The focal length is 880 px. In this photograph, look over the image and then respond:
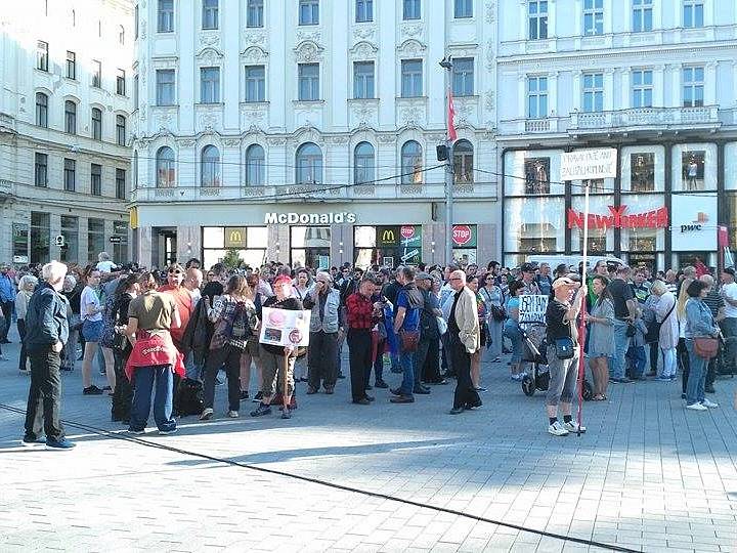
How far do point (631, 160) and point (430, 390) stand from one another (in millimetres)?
28258

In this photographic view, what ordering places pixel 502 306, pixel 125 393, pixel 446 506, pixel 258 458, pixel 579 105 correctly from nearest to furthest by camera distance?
pixel 446 506
pixel 258 458
pixel 125 393
pixel 502 306
pixel 579 105

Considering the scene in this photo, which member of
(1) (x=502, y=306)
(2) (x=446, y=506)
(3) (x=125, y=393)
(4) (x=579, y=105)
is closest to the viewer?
(2) (x=446, y=506)

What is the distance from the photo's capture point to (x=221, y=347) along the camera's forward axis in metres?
10.8

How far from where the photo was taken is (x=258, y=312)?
489 inches

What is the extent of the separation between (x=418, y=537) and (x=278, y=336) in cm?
522

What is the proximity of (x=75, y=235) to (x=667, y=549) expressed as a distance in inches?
2097

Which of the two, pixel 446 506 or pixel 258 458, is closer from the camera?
pixel 446 506

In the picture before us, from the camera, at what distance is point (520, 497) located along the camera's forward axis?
7051 mm

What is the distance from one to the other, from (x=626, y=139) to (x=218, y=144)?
19086 millimetres

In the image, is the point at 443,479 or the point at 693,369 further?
the point at 693,369

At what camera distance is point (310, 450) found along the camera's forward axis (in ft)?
29.5

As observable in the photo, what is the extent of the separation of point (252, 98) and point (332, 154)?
16.0ft

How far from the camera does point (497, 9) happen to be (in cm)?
4034

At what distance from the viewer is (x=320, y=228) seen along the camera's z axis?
4203 cm

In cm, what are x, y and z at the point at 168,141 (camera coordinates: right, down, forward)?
(-988, -664, 4322)

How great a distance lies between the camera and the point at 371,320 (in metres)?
12.4

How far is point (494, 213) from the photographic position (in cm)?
4016

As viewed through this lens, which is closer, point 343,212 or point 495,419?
point 495,419

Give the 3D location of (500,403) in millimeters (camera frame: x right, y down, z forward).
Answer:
(1851, 1794, 12328)

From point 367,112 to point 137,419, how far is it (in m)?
33.0

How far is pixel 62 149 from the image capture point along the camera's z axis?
5331cm

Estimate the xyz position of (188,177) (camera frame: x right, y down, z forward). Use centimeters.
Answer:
(-878, -483, 4278)
